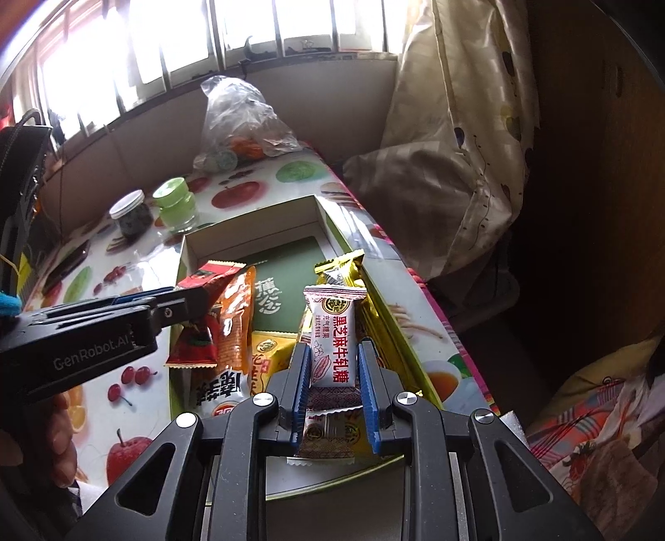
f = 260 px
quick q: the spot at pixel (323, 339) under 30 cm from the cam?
Yes
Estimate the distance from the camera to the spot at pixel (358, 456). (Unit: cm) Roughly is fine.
11 cm
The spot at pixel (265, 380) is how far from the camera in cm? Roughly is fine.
14 cm
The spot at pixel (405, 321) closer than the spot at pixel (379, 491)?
No
